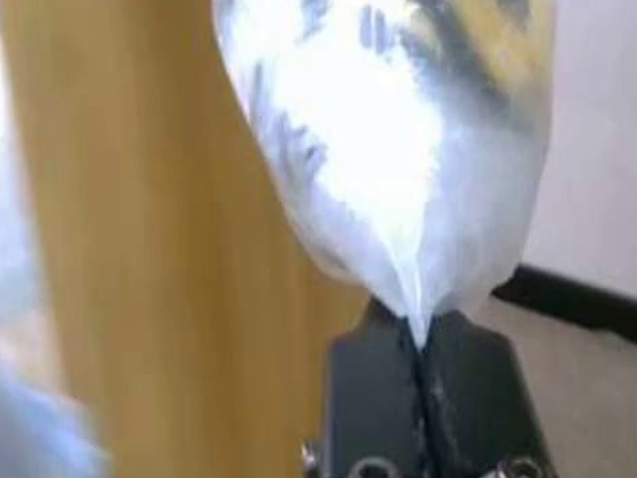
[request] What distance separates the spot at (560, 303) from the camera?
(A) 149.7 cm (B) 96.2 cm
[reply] B
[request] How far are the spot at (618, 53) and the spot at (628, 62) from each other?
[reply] 1.5 cm
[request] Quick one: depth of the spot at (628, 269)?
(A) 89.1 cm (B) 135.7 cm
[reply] A
